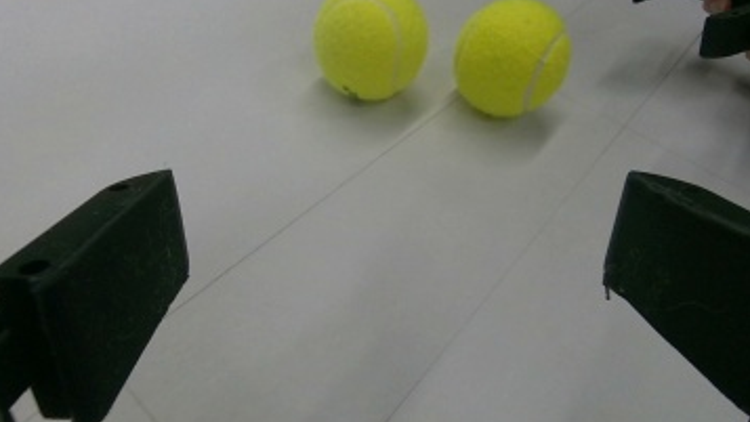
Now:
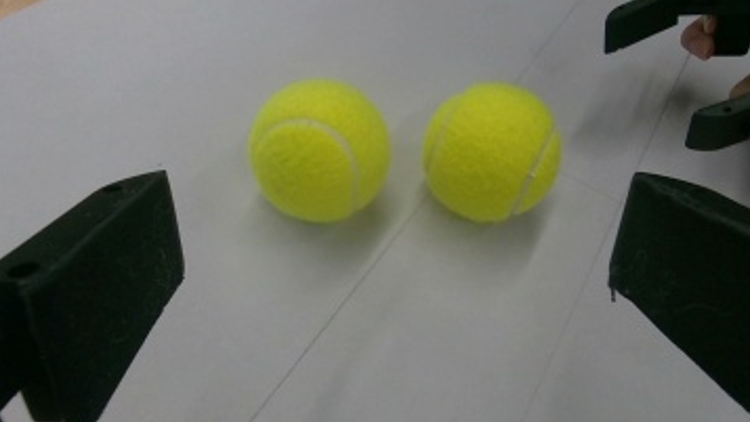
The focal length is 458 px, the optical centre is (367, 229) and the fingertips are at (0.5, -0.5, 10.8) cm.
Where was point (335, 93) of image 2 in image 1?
out of view
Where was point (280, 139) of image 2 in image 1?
[342, 10]
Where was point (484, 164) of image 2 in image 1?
[503, 48]
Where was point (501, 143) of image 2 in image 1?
[518, 31]
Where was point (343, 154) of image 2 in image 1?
[390, 25]
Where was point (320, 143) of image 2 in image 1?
[374, 13]
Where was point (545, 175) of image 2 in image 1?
[555, 64]
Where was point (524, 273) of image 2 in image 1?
[529, 167]
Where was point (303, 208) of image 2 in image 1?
[353, 72]
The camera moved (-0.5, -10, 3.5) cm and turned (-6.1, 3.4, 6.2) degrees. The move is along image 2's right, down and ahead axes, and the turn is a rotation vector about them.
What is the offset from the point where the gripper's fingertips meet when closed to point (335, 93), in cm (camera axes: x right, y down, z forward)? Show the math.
In image 1: out of view, so can't triangulate
Depth ≈ 19.8 cm
Right of the camera = (x − centre x) × depth ÷ focal length = (335 − 367) × 19.8 ÷ 458 = -1.4 cm
Down from the camera = (y − centre y) × depth ÷ focal length = (93 − 229) × 19.8 ÷ 458 = -5.9 cm
Offset = (right, down, depth) − fingertips = (-1.4, -5.9, 19.8) − (0.5, -0.5, 10.8) = (-1.9, -5.4, 9.0) cm
Between the fingers? no
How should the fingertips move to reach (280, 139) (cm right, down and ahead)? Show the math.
In image 1: (342, 10)
Lens distortion: small
Corrected for the turn = (342, 10) rotated by (6.1, -3.4, -6.2) degrees = (284, -49)
Shift in y = -49 − 139 = -188 px
Pixels from centre = -49 − 229 = -278 px
Depth = (focal length × move down − pixels from centre × move ahead) ÷ shift = (458 × (-10) − (-278) × 3.5) ÷ (-188) = (-4580 − (-973)) ÷ (-188) = -3607 ÷ (-188) = 19.2 cm
Right of the camera = (x − centre x) × depth ÷ focal length = (280 − 367) × 19.2 ÷ 458 = -3.6 cm
Down from the camera = (y − centre y) × depth ÷ focal length = (139 − 229) × 19.2 ÷ 458 = -3.8 cm
Offset = (right, down, depth) − fingertips = (-3.6, -3.8, 19.2) − (0.5, -0.5, 10.8) = (-4.1, -3.3, 8.4) cm
Between the fingers? no
